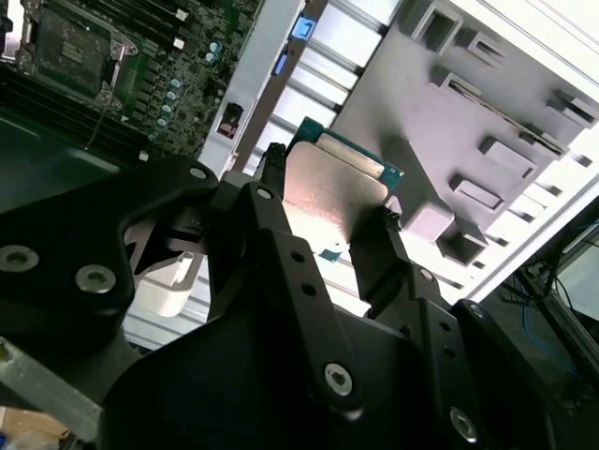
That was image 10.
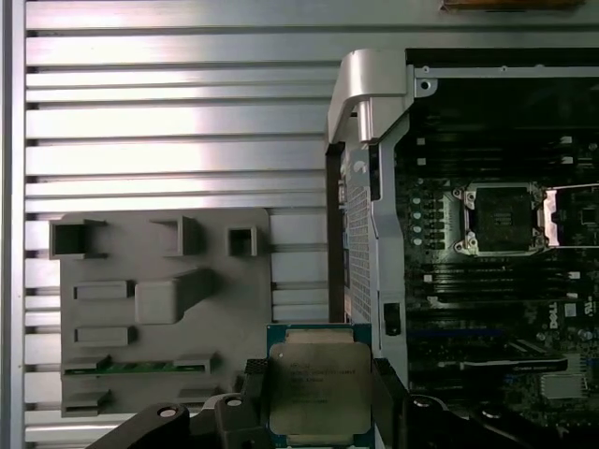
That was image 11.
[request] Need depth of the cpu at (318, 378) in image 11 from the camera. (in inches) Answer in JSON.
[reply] {"result_in": 6.0}
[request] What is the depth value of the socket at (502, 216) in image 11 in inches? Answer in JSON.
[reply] {"result_in": 14.8}
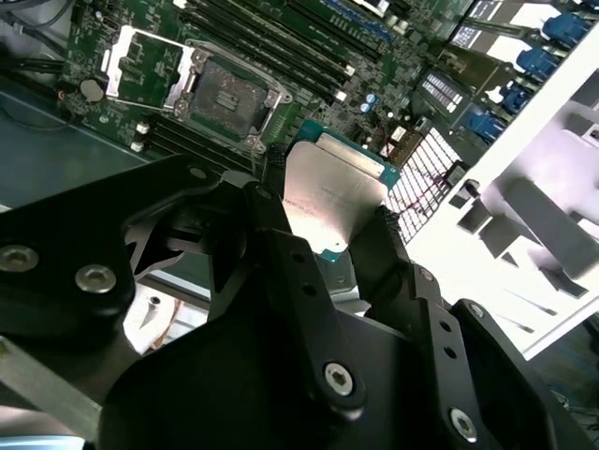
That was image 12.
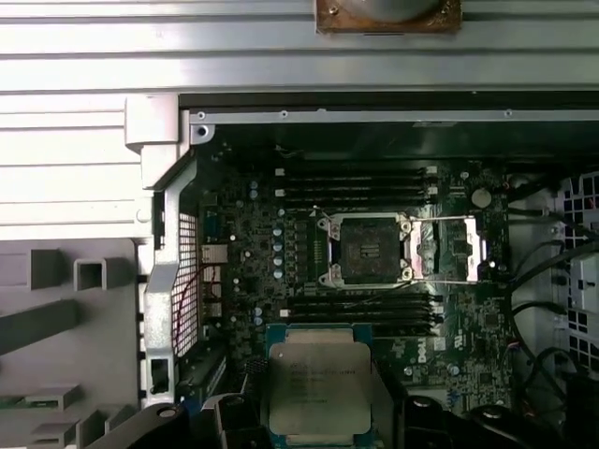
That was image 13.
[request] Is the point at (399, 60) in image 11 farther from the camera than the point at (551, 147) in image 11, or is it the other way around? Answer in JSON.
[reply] {"result": "point at (551, 147) in image 11"}
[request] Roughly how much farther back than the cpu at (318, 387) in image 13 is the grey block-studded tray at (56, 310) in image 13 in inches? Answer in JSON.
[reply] {"result_in": 7.8}
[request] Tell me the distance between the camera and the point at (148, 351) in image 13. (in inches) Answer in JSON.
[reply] {"result_in": 8.5}
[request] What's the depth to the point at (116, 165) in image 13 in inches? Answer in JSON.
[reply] {"result_in": 15.4}
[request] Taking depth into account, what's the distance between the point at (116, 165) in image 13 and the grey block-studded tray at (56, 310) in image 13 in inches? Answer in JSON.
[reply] {"result_in": 6.1}
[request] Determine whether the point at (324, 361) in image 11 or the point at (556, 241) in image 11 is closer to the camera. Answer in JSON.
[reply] {"result": "point at (324, 361) in image 11"}
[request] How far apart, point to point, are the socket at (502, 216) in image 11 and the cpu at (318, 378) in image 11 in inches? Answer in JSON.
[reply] {"result_in": 12.2}
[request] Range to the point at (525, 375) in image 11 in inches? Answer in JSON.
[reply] {"result_in": 14.7}
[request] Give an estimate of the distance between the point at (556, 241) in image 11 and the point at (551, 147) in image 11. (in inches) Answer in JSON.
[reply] {"result_in": 3.8}
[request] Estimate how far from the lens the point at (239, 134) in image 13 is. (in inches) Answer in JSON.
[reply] {"result_in": 10.0}
